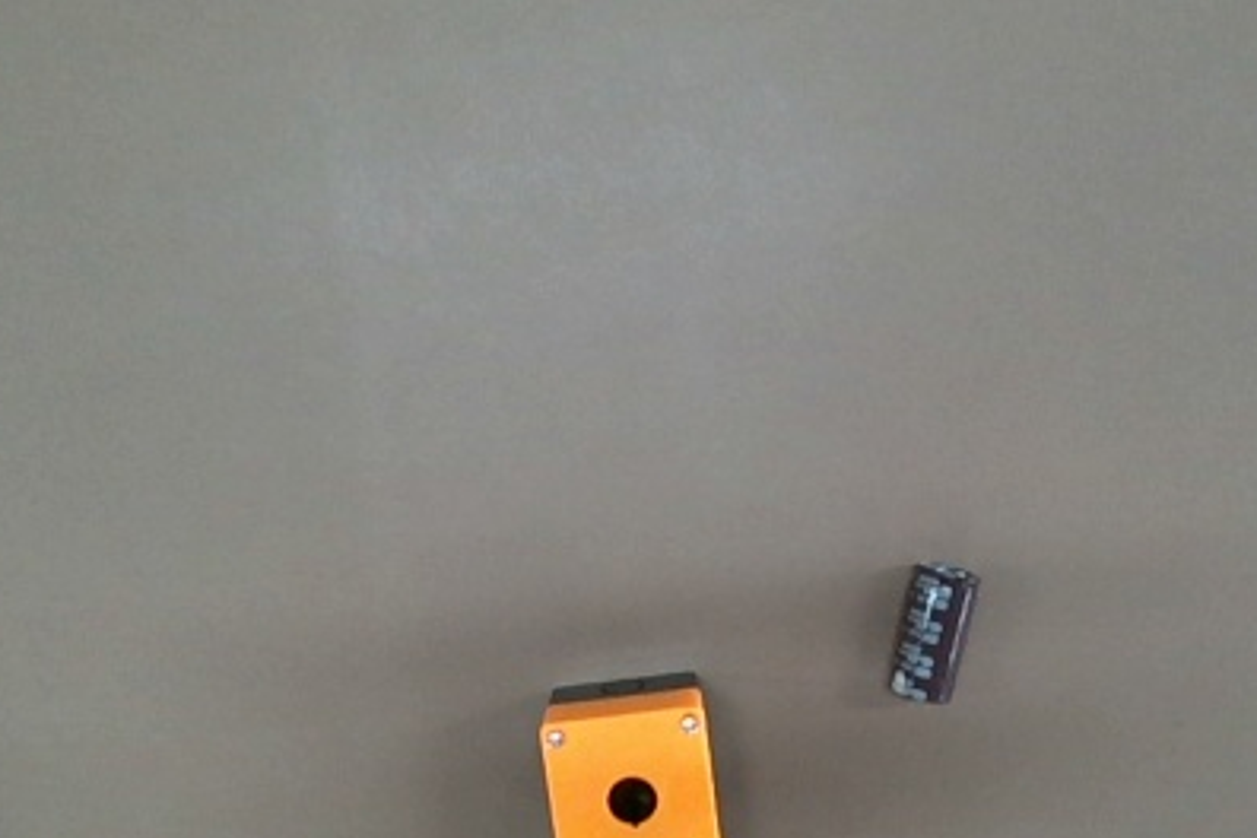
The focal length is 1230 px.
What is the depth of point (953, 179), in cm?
55.5
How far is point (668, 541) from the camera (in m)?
0.581
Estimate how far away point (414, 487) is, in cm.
57.4
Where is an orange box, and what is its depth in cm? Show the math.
Location: (623, 744)
Edge pixels: (550, 793), (711, 772)
Apparent span = √((711 − 550)² + (793 − 772)²) = 162 px
Real span ≈ 7.1 cm
Depth = focal length × real span / apparent span = 1230 × 7.1 / 162 = 53.9 cm
